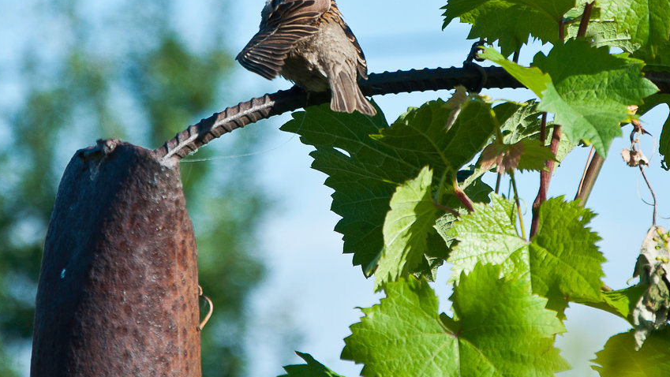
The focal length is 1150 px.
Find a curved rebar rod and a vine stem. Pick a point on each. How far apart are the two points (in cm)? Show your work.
Curved rebar rod: pixel (409, 83), depth: about 80.9 cm
Vine stem: pixel (557, 135), depth: about 76.2 cm
Difference in the image plane: about 10.2 cm
Depth difference = 80.9 - 76.2 = 4.7 cm
Straight-line distance = sqrt(difference in the image plane^2 + depth difference^2) = sqrt(10.2^2 + 4.7^2) = 11.2 cm
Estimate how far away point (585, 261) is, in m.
0.696
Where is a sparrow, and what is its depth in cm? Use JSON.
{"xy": [309, 46], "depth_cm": 92.8}
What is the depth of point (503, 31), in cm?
80.2
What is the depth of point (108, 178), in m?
0.750
